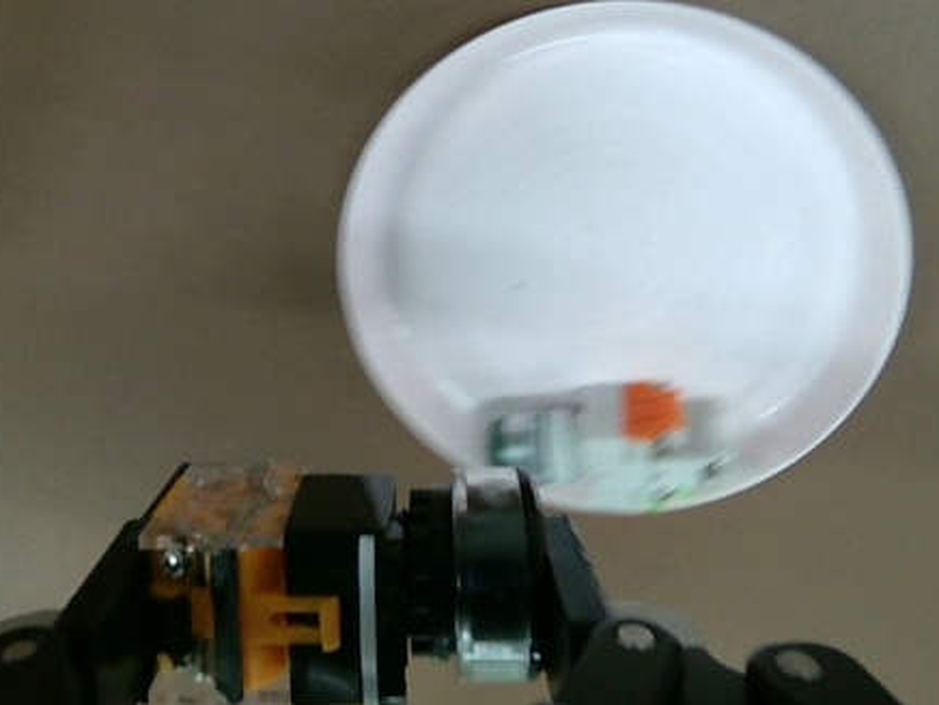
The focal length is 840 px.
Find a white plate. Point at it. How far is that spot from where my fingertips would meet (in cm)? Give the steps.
Where the fingertips would meet: at (348, 548), depth ≈ 16.4 cm
White plate: at (621, 188), depth ≈ 28.1 cm
Forward = object depth - fingertip depth = 28.1 - 16.4 = 11.7 cm
Right of the fingertips ≈ 8.4 cm
Down from the fingertips ≈ -7.9 cm
Distance = sqrt(forward^2 + right^2 + down^2) = sqrt(11.7^2 + 8.4^2 + (-7.9)^2) = 16.4 cm
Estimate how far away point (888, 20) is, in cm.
25.0
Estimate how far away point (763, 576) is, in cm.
32.5
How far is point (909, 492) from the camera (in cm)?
29.9
